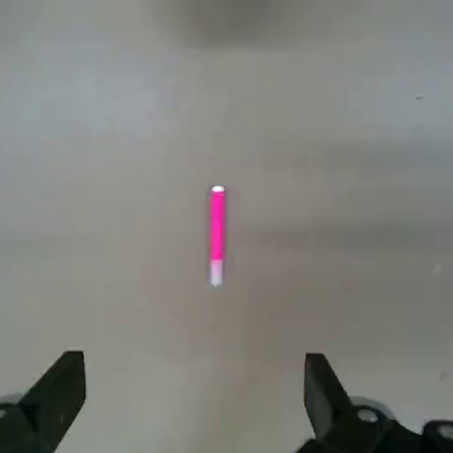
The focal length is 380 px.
The distance between the camera and the pink marker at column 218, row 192 comes out to 19 inches.
Judging by the wrist camera, the tool tip reaches alignment with the pink marker by moving up.
